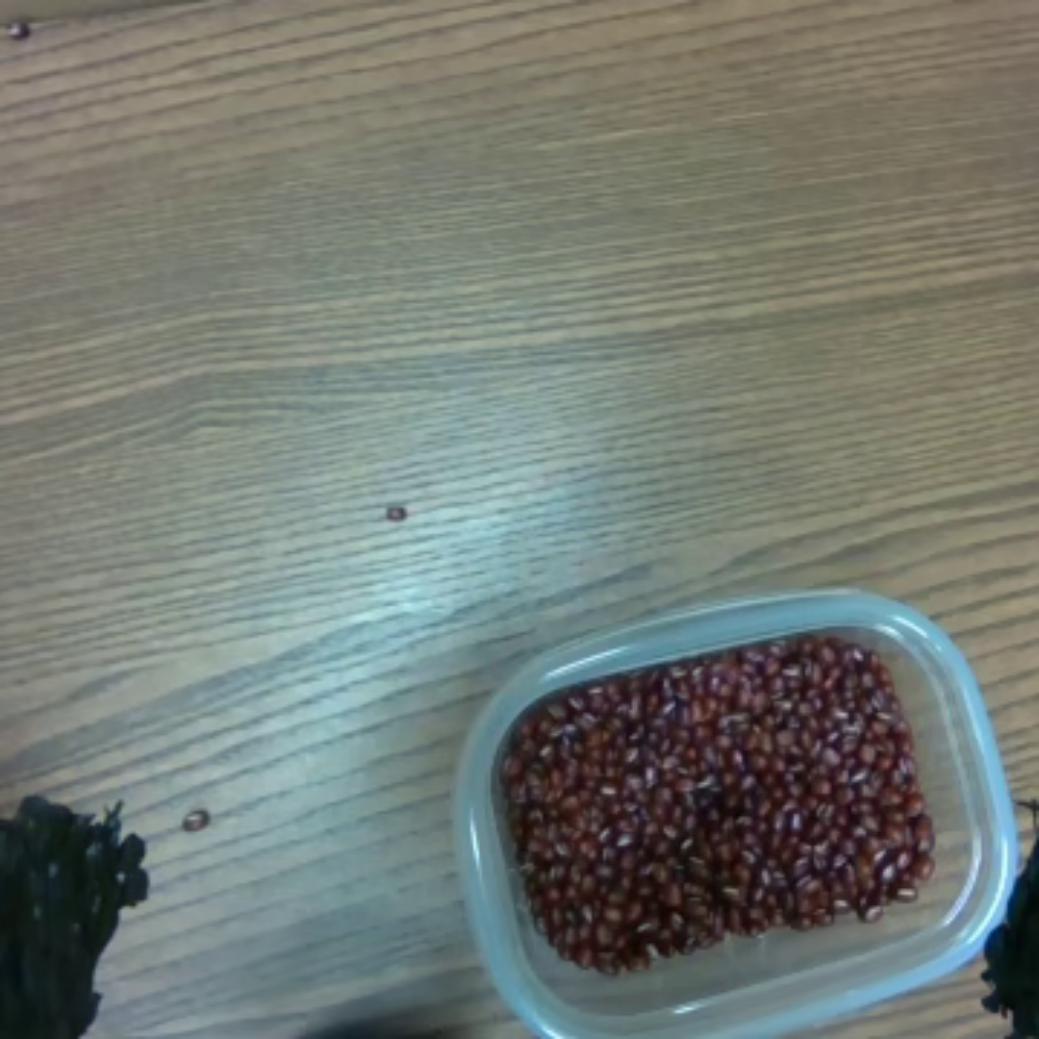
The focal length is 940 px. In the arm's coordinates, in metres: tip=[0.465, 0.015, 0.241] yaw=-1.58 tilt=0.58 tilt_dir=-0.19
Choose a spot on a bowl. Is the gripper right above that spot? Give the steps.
Bowl: at (760, 985)
Where the gripper would land: (508, 725)
Error right in the image ≈ 0.075 m
Error up in the image ≈ -0.075 m
Image right, in the arm's axes = (cos(yaw), sin(yaw)) = (cos(-1.58), sin(-1.58)) = (-0.009, -1.000)
Image up, in the arm's axes = (-sin(yaw), cos(yaw)) = (1.000, -0.009)
Move = error right * image right + error up * image up = 0.075 * (-0.009, -1.000) + (-0.075) * (1.000, -0.009) = (-0.076, -0.074) m
Goal = tip + move = (0.465, 0.015) + (-0.076, -0.074) = (0.389, -0.059) m
Distance to move = sqrt((-0.076)^2 + (-0.074)^2) = 0.106 m
Lined up (within 0.02 m)? 0.106 >= 0.02, so no
